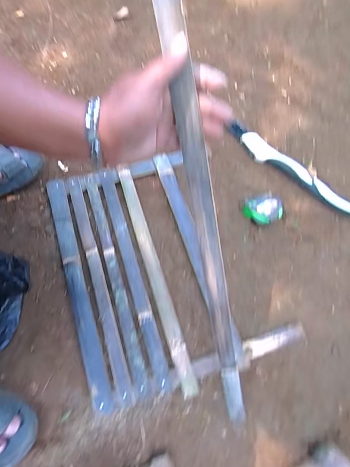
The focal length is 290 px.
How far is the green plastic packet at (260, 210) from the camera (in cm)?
66.4
